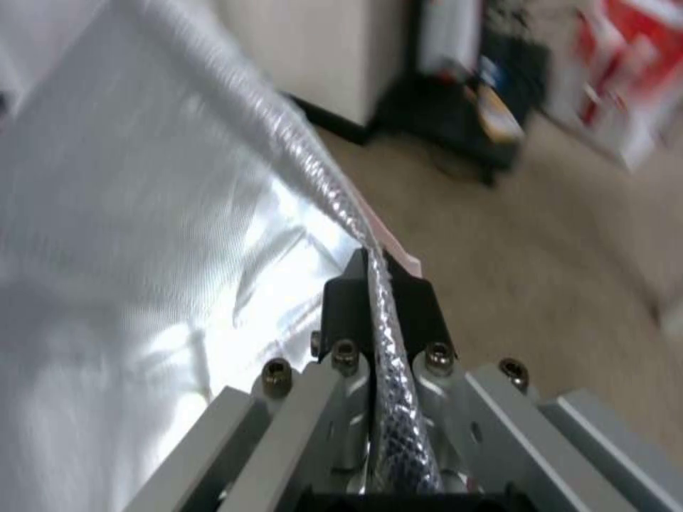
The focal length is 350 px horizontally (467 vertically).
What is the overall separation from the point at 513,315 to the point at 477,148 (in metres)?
0.368

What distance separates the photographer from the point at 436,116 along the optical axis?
1004 millimetres

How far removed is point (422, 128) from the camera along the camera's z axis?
0.975m

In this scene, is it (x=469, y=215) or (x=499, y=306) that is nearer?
(x=499, y=306)

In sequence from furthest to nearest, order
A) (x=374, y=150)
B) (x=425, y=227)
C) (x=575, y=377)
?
(x=374, y=150)
(x=425, y=227)
(x=575, y=377)

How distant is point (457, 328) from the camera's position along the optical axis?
0.705 m

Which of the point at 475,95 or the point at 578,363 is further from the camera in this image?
the point at 475,95

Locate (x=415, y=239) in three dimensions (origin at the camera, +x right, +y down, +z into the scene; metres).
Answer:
(0.180, -0.032, 0.844)

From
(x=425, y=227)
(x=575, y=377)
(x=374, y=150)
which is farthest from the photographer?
(x=374, y=150)

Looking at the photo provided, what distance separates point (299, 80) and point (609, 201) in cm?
91.9

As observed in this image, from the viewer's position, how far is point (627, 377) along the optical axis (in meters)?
0.648

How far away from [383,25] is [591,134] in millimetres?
695

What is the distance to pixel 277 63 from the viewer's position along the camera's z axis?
1.074 meters

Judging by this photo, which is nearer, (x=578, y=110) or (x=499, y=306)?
(x=499, y=306)

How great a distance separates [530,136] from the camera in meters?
1.086

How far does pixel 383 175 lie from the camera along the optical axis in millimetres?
973

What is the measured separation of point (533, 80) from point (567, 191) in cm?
35.4

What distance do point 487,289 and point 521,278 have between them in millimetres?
92

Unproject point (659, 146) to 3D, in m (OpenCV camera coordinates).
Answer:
(1.003, -0.260, 1.076)

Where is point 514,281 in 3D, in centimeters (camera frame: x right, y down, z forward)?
(39.2, 4.2, 77.9)

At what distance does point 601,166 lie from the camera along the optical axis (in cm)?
101.7

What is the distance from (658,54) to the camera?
87.6 centimetres

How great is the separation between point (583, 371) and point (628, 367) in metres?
0.092
